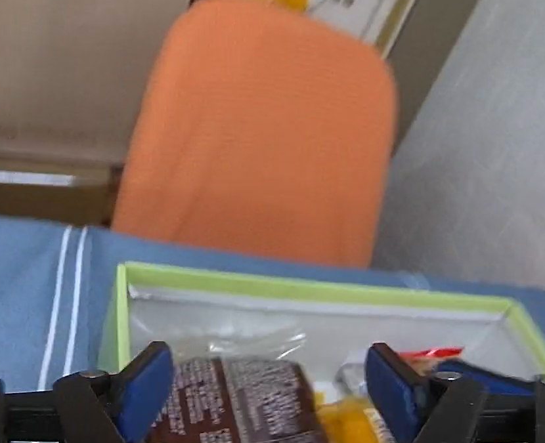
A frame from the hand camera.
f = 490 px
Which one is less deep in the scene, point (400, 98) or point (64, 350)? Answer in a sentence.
The closer one is point (64, 350).

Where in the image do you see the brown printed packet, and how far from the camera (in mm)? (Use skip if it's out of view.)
(244, 417), 208 millimetres

